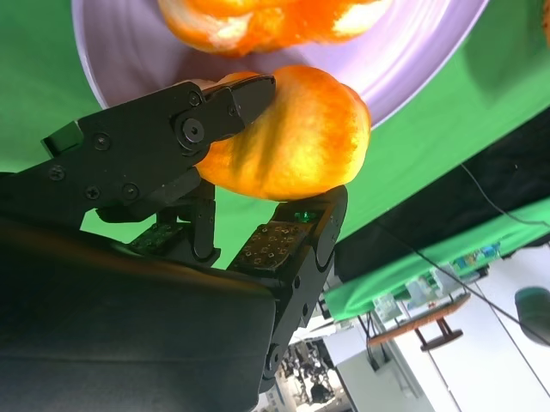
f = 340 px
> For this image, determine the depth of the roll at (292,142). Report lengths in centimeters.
approximately 11.2 centimeters
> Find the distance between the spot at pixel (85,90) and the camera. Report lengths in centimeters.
approximately 14.6 centimeters
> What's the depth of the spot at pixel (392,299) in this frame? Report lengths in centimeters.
approximately 74.2 centimeters
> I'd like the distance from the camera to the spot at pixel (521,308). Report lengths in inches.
approximately 42.5 inches
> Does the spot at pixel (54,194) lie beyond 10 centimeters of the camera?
no
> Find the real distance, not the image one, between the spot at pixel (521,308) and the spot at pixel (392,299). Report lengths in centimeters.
approximately 65.1 centimeters
